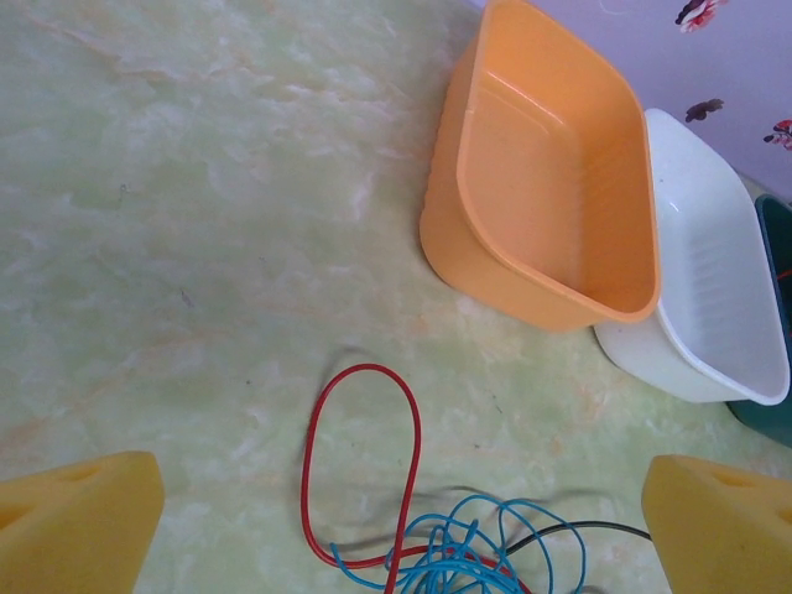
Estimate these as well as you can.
1. Moving the shallow orange plastic tray located at [537, 219] which way, left or right, would make it more off-centre in the picture?
Right
2. To find the white plastic tray located at [710, 345] in a copy of this photo rotated 180 degrees, should you look on the left or right?
Left
3. If a hook dragged the white plastic tray located at [710, 345] horizontally until it lined up with the picture's centre, would it move right or left?
Left
